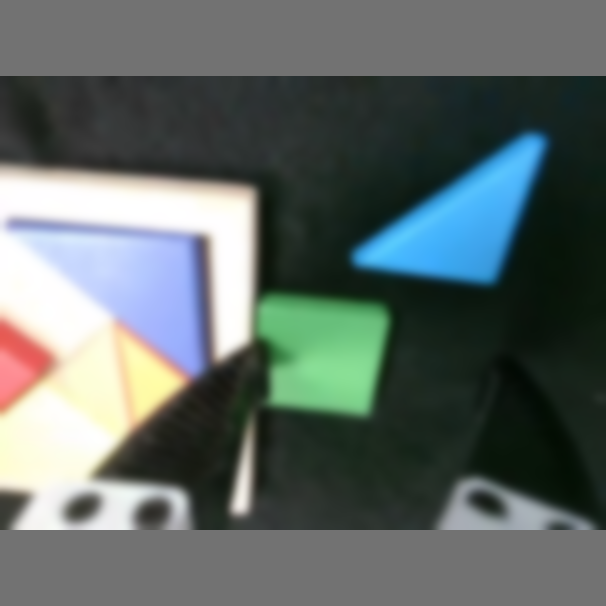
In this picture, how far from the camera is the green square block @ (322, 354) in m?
0.123 metres
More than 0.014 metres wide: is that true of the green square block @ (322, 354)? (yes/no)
yes
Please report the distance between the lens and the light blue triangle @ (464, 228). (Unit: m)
0.098 metres
